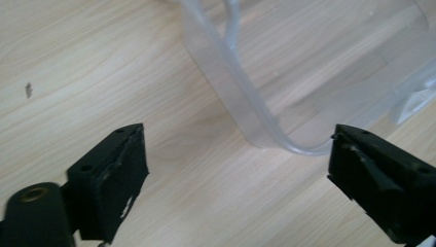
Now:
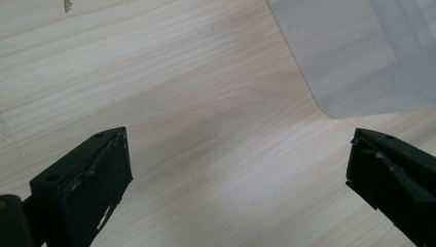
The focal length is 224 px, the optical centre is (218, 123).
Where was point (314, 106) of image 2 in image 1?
[243, 140]
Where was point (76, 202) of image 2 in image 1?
on the gripper
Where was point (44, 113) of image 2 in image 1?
[19, 181]
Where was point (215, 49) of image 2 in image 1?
[152, 107]
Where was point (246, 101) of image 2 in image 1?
[183, 145]
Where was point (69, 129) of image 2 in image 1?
hidden
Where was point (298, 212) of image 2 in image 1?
[238, 231]
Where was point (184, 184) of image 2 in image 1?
[138, 221]
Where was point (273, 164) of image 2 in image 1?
[211, 194]
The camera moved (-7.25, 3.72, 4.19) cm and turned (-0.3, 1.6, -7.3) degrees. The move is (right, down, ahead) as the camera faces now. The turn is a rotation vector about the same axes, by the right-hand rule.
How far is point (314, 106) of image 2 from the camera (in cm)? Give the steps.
Match in image 1: (243, 140)
Lens distortion: small
Corrected for the turn = (243, 140) rotated by (0.3, -1.6, 7.3) degrees = (234, 141)
Shift in x = 234 - 314 = -80 px
Pixels from centre = 234 - 218 = 16 px
Depth = (focal length * move right - pixels from centre * move ahead) / shift = (224 * (-7.25) - 16 * 4.19) / (-80) = (-1624 - 67.04) / (-80) = -1691.04 / (-80) = 21.1 cm
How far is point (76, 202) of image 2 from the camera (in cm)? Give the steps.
Match in image 1: it moves with the camera, so can't triangulate
Depth ~ 6.1 cm
